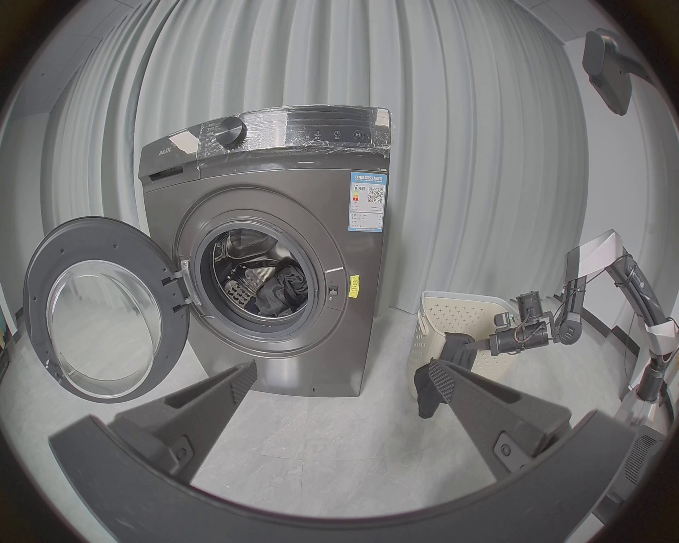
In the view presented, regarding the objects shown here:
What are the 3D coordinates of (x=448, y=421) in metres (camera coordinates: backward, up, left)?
(-0.475, -0.543, -0.391)

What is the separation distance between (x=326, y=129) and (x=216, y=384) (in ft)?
1.192

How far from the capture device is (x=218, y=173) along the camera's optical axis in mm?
298

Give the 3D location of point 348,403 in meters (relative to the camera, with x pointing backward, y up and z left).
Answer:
(-0.578, -0.488, -0.032)

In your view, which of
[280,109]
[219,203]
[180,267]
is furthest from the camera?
[180,267]

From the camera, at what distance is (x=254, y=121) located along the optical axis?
0.870 ft

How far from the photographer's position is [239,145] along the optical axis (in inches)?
10.81

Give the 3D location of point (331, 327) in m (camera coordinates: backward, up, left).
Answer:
(-0.452, -0.145, 0.020)

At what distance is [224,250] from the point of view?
0.651 m

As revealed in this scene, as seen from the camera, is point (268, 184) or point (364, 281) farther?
point (364, 281)

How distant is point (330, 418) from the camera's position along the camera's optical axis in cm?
52.6

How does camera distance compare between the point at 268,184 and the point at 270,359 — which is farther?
the point at 270,359

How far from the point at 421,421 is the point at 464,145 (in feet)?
4.033

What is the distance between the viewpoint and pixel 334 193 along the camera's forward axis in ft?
1.061

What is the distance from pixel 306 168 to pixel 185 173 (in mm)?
272

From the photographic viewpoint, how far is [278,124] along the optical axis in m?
0.268

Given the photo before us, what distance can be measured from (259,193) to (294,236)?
11.2cm

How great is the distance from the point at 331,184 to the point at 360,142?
0.295 ft

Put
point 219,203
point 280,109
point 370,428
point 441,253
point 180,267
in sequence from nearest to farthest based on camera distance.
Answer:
point 280,109
point 219,203
point 180,267
point 370,428
point 441,253

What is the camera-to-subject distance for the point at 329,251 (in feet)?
1.234

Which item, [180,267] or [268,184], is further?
[180,267]

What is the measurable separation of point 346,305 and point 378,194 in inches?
9.90

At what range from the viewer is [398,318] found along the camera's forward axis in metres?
1.052
